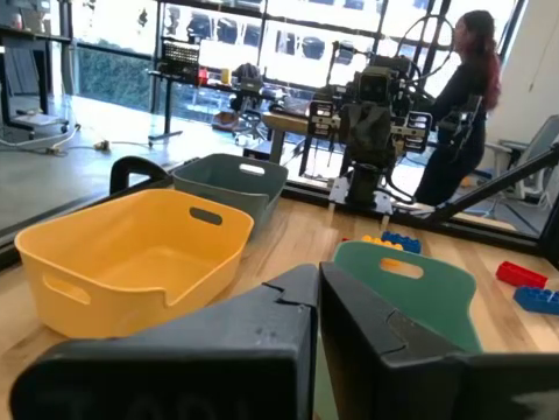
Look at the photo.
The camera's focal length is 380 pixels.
### Okay, the spot at (63, 112) versus the spot at (75, 217): which one's closer to the camera?
It's the spot at (75, 217).

### What's the z-distance of the spot at (16, 310) from the camera, in millimetres?
I'd say 335 millimetres.

### Which one's nearer, the spot at (118, 274) or the spot at (43, 244)?
It's the spot at (43, 244).

### Judging from the image, how far is the spot at (75, 217) from the spot at (43, 244), in millimetres?
approx 40 millimetres

### What's the distance from my viewpoint to the spot at (103, 274), in millimetres?
It's about 398 millimetres away.

### What's the z-distance of the spot at (466, 275) from the camera, in millimetres?
The camera is 385 millimetres from the spot at (466, 275).

